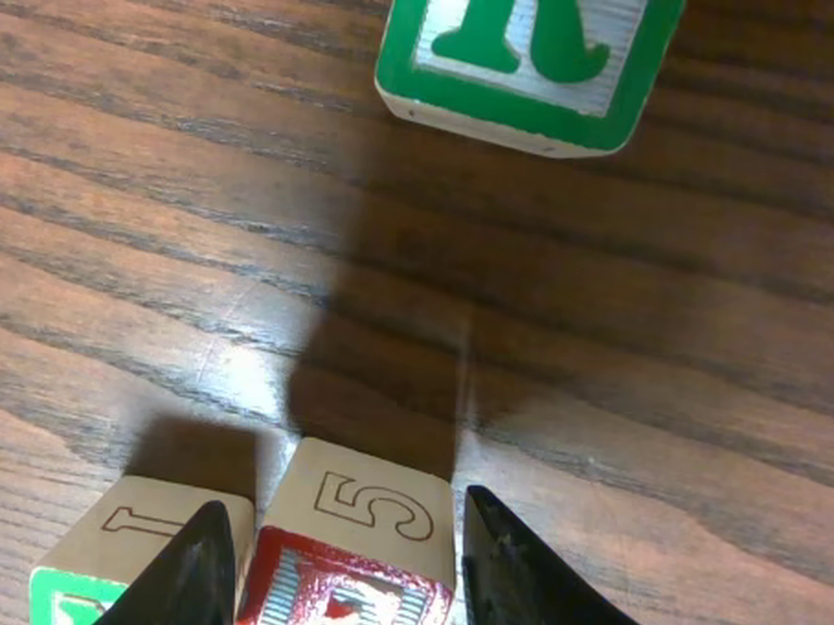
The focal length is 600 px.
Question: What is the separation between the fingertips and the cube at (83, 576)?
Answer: 4.0 cm

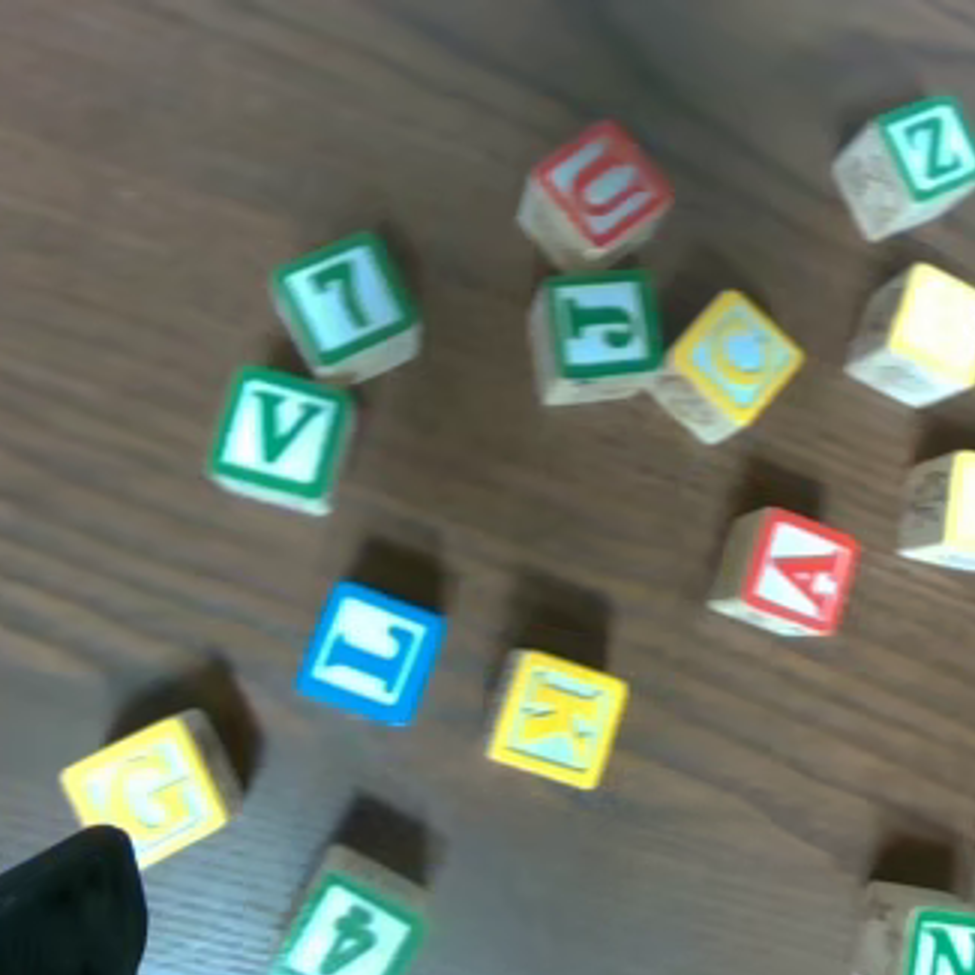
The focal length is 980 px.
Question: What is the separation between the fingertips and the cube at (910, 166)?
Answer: 26.9 cm

